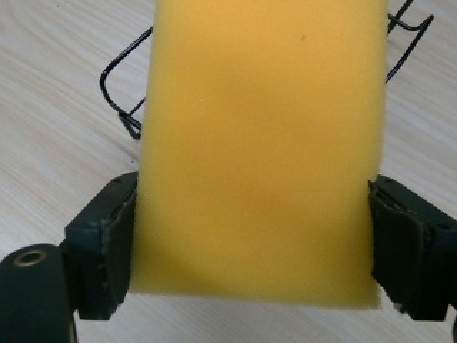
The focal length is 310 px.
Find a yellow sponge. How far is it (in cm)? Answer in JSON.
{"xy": [262, 152], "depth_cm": 8.7}
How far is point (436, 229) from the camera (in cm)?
6.5
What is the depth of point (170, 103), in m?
0.088
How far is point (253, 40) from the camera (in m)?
0.089
